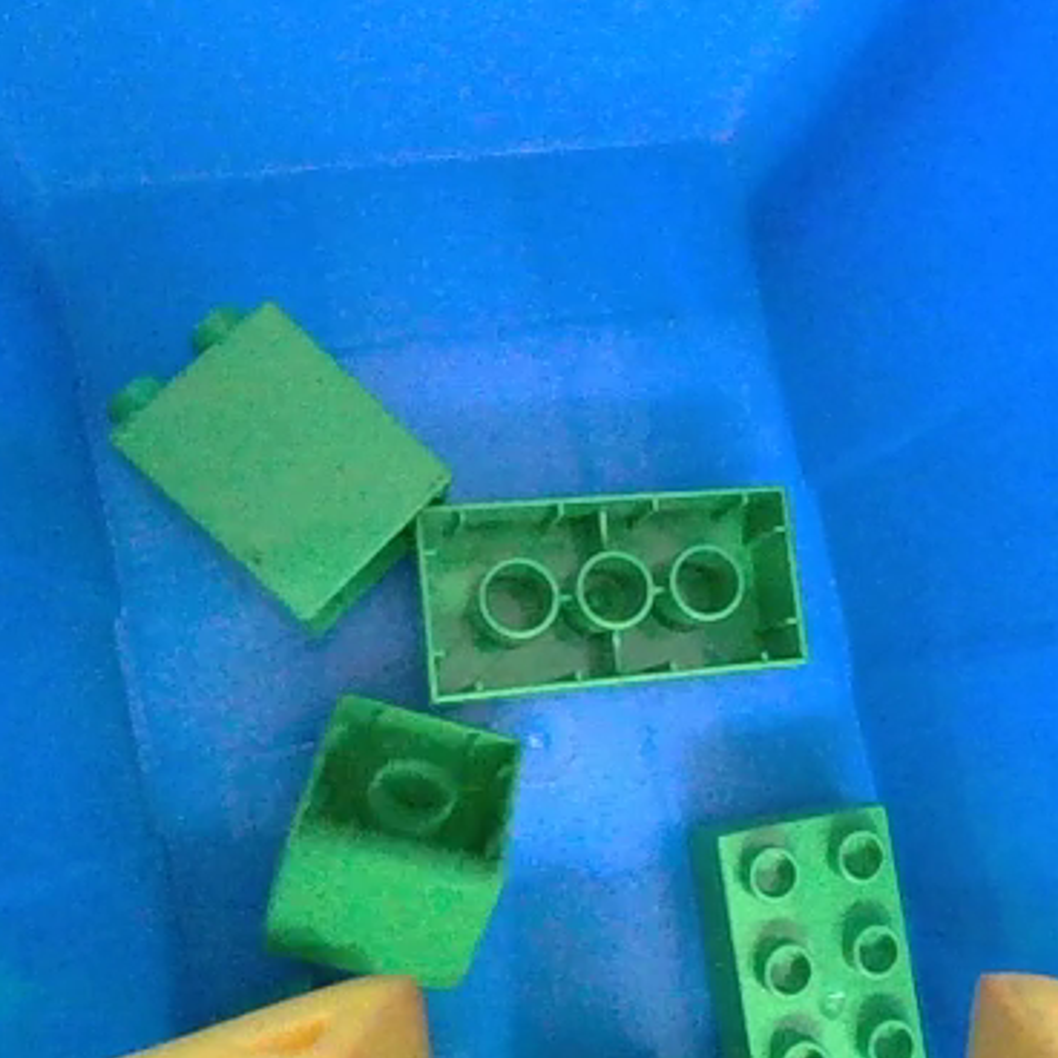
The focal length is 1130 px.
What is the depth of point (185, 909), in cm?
17.9
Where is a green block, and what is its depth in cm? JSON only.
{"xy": [260, 441], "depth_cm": 16.4}
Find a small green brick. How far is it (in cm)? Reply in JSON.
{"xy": [797, 895], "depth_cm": 19.1}
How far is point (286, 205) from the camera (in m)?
0.20
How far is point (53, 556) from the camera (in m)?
0.15
